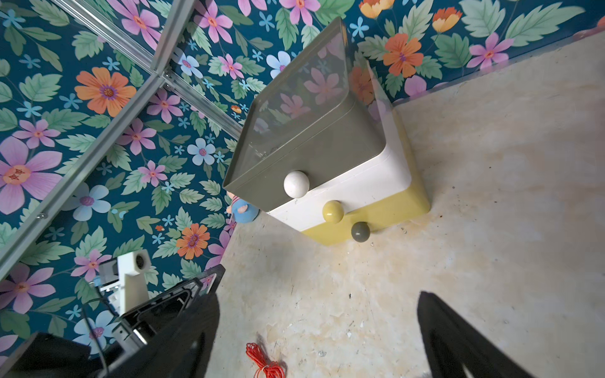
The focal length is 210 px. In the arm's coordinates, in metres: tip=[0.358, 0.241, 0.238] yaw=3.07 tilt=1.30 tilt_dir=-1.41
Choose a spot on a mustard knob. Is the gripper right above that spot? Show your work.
Mustard knob: pixel (332, 211)
Spot straight below the gripper: (453, 358)
Error right in the picture ≈ -0.056 m
Error up in the picture ≈ 0.132 m
Picture right, in the arm's axes = (cos(yaw), sin(yaw)) = (cos(3.07), sin(3.07)) = (-0.997, 0.072)
Picture up, in the arm's axes = (-sin(yaw), cos(yaw)) = (-0.072, -0.997)
Move = error right * picture right + error up * picture up = -0.056 * (-0.997, 0.072) + 0.132 * (-0.072, -0.997) = (0.046, -0.136) m
Goal = tip + move = (0.358, 0.241) + (0.046, -0.136) = (0.404, 0.105) m
Length of the move = sqrt(0.046^2 + (-0.136)^2) = 0.144 m
Lined up (within 0.02 m)? 0.144 >= 0.02, so no
